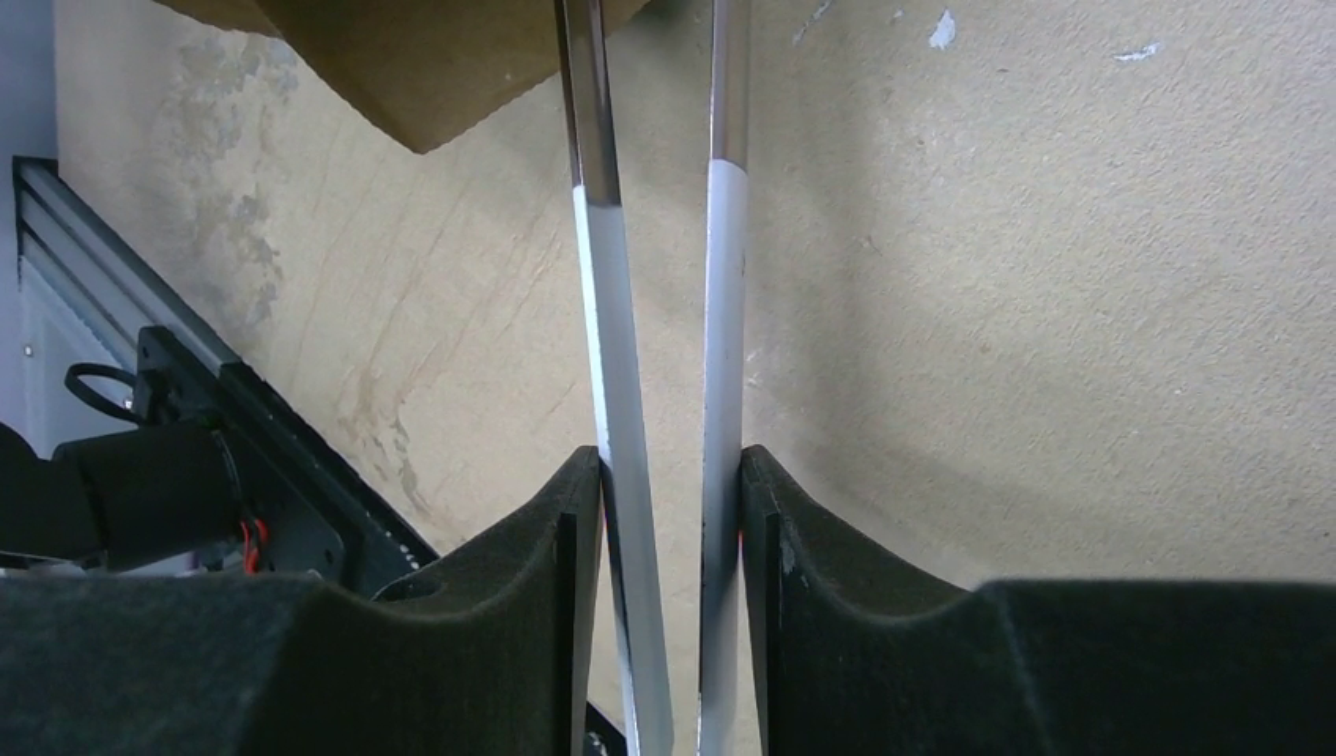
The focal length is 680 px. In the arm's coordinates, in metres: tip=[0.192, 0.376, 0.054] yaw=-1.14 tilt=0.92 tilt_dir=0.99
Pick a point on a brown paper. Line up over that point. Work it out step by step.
Brown paper: pixel (429, 62)
Where the gripper would land: (674, 459)
Error right in the image ~ -0.032 m
Error up in the image ~ 0.080 m
Image right, in the arm's axes = (cos(yaw), sin(yaw)) = (cos(-1.14), sin(-1.14)) = (0.418, -0.909)
Image up, in the arm's axes = (-sin(yaw), cos(yaw)) = (0.909, 0.418)
Move = error right * image right + error up * image up = -0.032 * (0.418, -0.909) + 0.080 * (0.909, 0.418) = (0.059, 0.063) m
Goal = tip + move = (0.192, 0.376) + (0.059, 0.063) = (0.251, 0.439) m
Length of the move = sqrt(0.059**2 + 0.063**2) = 0.086 m
Already lined up (within 0.02 m)? 0.086 >= 0.02, so no
